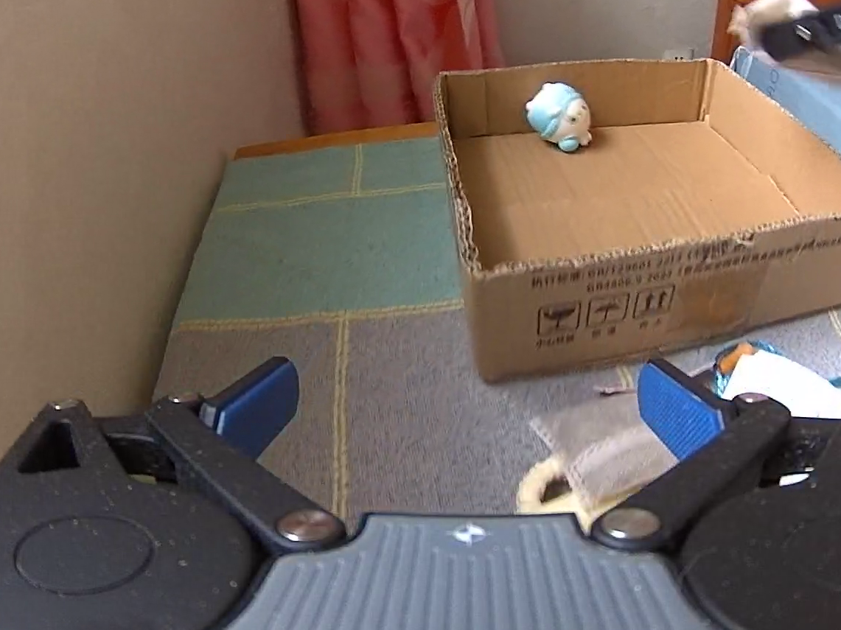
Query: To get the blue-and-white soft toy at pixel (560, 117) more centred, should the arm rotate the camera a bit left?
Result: no
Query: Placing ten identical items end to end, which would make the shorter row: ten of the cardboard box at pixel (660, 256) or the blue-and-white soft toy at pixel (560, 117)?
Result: the blue-and-white soft toy
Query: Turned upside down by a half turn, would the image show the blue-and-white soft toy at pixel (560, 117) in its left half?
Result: yes
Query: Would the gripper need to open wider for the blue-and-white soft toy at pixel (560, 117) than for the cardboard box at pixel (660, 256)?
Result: no
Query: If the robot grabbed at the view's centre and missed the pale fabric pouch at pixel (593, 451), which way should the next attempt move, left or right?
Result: right
